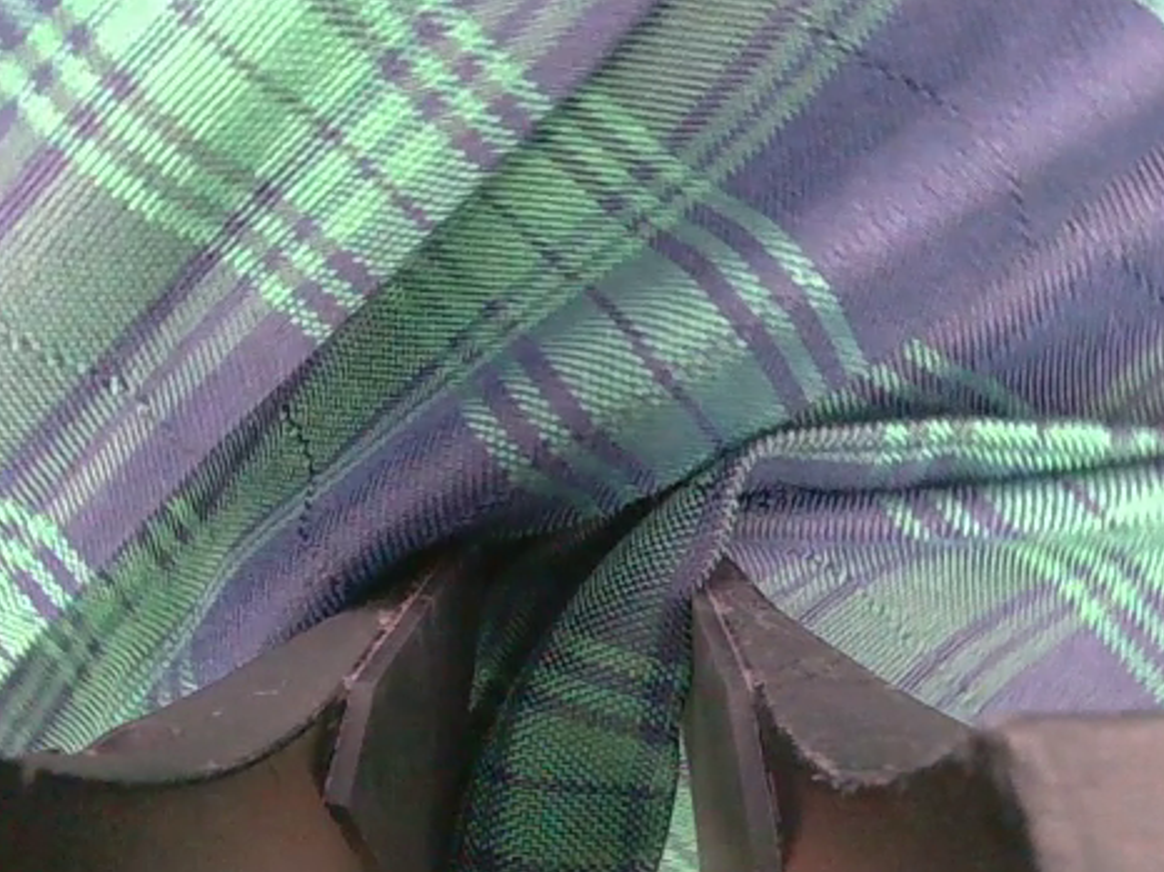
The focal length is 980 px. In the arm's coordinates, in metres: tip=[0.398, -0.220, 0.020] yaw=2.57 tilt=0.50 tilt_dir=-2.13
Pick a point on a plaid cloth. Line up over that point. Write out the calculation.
Plaid cloth: at (555, 780)
Where the gripper would land: (566, 541)
Gap right in the picture ~ 0.000 m
Gap up in the picture ~ -0.017 m
Picture right, in the arm's axes = (cos(yaw), sin(yaw)) = (cos(2.57), sin(2.57)) = (-0.841, 0.541)
Picture up, in the arm's axes = (-sin(yaw), cos(yaw)) = (-0.541, -0.841)
Move = gap right * picture right + gap up * picture up = 0.000 * (-0.841, 0.541) + (-0.017) * (-0.541, -0.841) = (0.009, 0.014) m
New position = tip + move = (0.398, -0.220) + (0.009, 0.014) = (0.407, -0.206) m
Length of the move = sqrt(0.009**2 + 0.014**2) = 0.017 m
Lined up before the move (within 0.02 m)? 0.017 < 0.02, so yes
